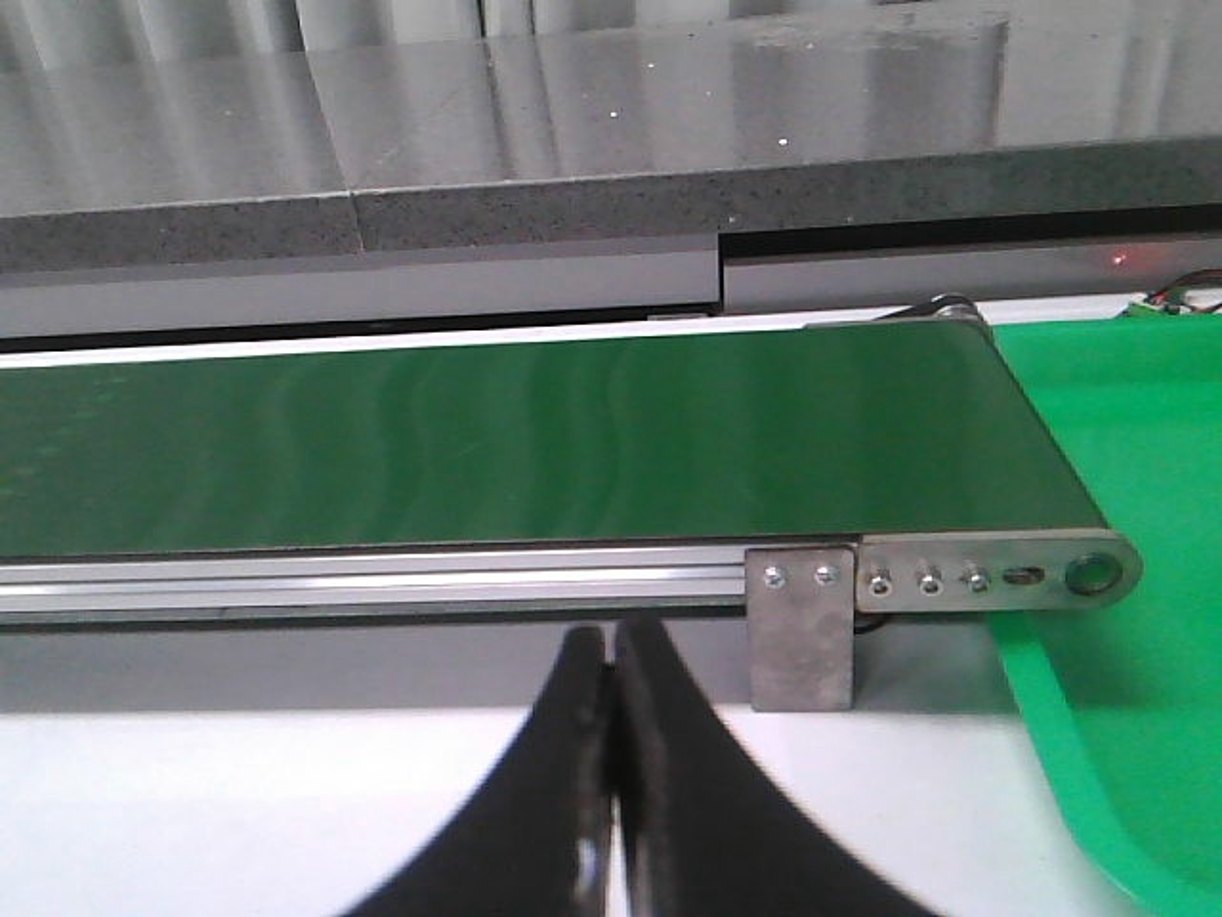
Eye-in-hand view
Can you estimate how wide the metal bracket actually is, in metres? 0.033 m
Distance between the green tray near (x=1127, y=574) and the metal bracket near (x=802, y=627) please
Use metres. 0.094 m
